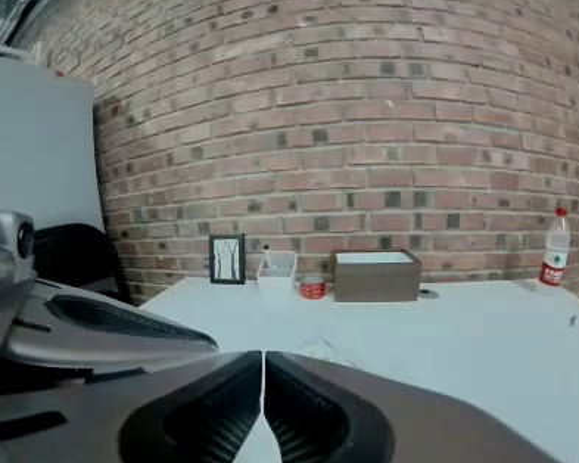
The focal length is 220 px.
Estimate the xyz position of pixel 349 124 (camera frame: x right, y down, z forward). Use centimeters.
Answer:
(15.7, -27.5, 54.3)

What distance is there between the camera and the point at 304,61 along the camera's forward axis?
526 mm

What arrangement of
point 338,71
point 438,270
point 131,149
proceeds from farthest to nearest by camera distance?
point 131,149 > point 438,270 > point 338,71

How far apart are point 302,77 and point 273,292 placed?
565 millimetres

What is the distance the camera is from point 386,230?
0.58 m

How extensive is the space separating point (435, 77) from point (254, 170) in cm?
55.6

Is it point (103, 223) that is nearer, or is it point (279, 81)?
point (279, 81)

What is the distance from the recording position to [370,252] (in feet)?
1.90

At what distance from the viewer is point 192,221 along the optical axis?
661mm

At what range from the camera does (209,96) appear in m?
0.58

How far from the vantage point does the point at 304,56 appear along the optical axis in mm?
524

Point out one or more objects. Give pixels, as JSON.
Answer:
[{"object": "pack", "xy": [318, 353]}]

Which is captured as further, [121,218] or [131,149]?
[121,218]

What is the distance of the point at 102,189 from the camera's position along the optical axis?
0.70m

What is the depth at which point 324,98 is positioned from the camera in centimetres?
53.9

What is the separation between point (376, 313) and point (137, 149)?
33.86 inches

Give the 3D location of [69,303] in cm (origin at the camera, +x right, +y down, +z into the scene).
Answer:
(-10.6, 3.3, 7.5)

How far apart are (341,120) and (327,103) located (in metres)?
0.06
